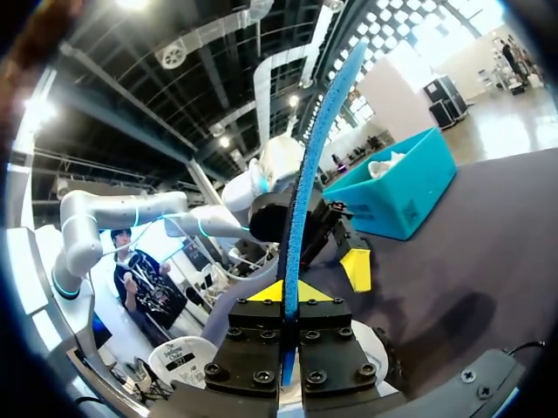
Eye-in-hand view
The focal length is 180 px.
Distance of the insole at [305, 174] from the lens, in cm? 7.3 centimetres.
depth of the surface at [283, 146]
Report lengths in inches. 14.5 inches.
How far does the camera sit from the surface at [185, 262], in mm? 3924 millimetres.
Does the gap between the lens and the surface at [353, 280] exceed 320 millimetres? Nope.
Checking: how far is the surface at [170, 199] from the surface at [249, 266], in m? 2.385 metres.
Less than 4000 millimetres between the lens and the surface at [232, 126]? Nope.
